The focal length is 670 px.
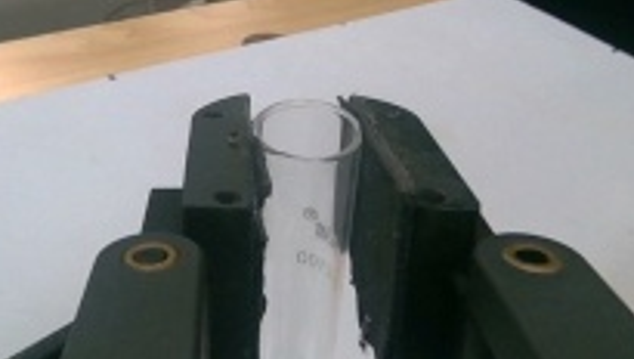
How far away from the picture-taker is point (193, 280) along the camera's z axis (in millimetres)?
69

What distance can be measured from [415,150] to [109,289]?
0.05 meters

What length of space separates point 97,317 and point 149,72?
0.37 meters

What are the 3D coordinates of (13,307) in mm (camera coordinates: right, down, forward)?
(-122, 52, 258)

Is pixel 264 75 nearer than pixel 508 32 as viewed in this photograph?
Yes

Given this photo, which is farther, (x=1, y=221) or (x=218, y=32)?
(x=218, y=32)

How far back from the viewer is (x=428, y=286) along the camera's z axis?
3.30 inches

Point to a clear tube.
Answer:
(304, 239)

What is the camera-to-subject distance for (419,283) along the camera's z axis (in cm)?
8.4

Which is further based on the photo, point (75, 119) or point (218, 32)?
point (218, 32)

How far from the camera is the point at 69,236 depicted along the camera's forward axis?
29.4 cm

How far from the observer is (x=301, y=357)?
10.2 centimetres

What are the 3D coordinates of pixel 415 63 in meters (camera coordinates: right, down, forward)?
(0.070, -0.085, 0.495)

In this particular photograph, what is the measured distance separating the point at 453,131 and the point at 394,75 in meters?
0.07

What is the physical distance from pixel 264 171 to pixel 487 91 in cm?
41.8

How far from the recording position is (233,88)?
422 mm

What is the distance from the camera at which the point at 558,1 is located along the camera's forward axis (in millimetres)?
1302

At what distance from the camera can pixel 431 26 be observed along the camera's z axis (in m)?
0.55
